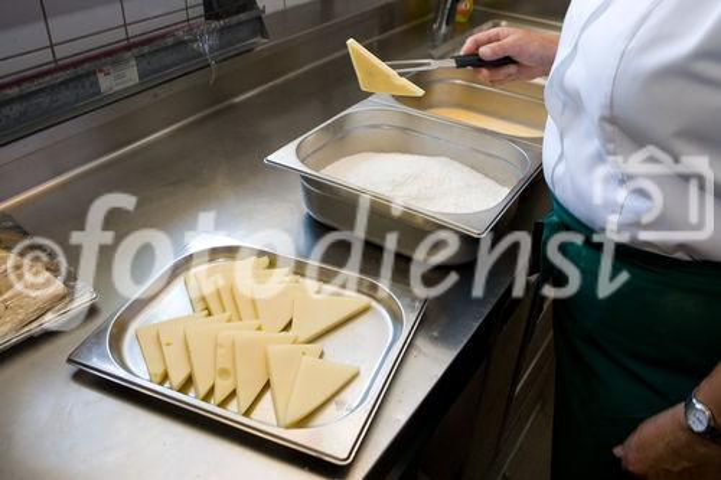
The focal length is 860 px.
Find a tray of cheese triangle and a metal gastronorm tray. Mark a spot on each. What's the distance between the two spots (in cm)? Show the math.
Tray of cheese triangle: at (261, 346), depth ≈ 84.6 cm
Metal gastronorm tray: at (339, 346), depth ≈ 89.1 cm
Offset in the image plane ≈ 7.6 cm
Depth offset = 89.1 − 84.6 = 4.5 cm
Distance = √(offset in the image plane² + depth offset²) = √(7.6² + 4.5²) = 8.8 cm
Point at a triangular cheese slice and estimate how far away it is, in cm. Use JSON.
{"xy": [286, 372], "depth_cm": 82.9}
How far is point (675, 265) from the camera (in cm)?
86.3
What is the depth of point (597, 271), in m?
0.924
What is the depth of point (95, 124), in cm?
112.0
